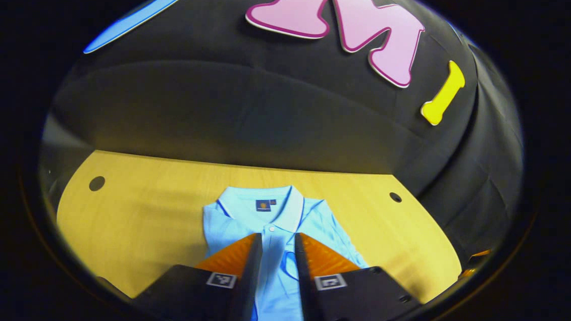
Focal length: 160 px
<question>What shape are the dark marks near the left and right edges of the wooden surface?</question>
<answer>They are round.</answer>
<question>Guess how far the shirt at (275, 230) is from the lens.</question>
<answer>9.4 in</answer>
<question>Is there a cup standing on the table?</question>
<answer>No, there is no cup on the table.</answer>
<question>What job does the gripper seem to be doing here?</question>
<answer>It seems to be handling a light blue collared shirt, perhaps to fold it.</answer>
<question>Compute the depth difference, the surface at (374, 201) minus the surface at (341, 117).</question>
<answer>3.4 in</answer>
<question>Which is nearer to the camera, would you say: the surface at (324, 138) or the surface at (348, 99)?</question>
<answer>The surface at (348, 99)</answer>
